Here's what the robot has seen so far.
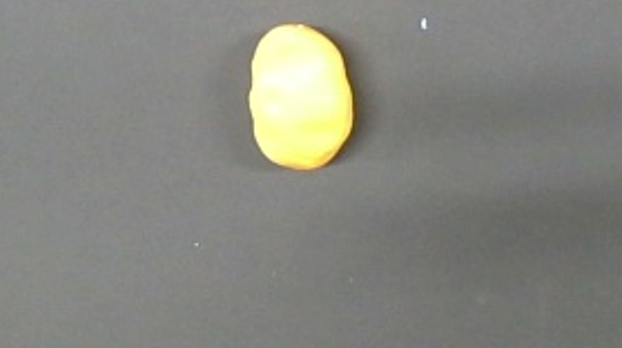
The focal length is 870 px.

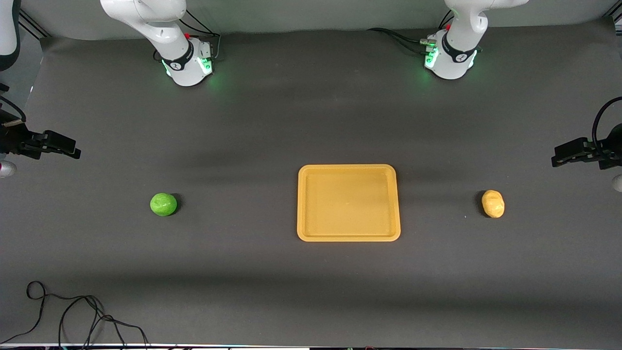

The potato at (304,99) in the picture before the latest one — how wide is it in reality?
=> 67 mm
